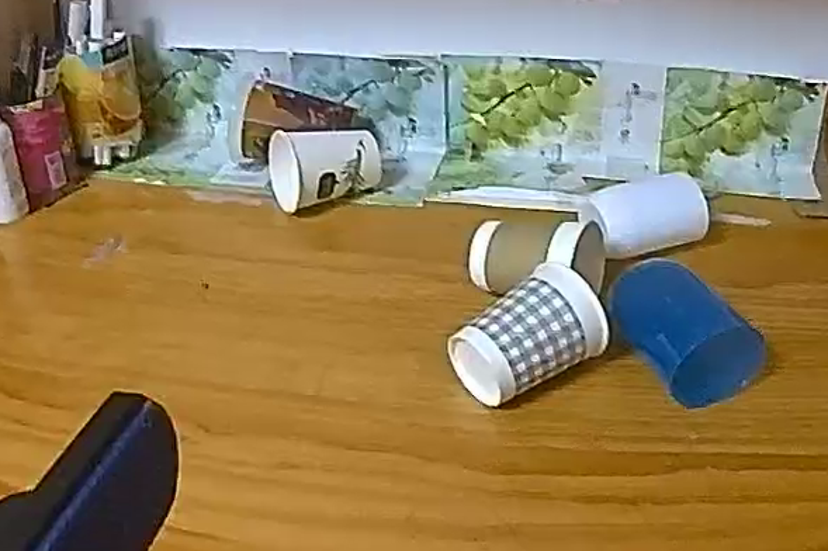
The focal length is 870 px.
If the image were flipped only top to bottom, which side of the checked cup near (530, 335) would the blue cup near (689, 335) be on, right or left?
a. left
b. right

b. right

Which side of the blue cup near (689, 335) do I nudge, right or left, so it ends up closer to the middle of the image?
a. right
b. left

a. right

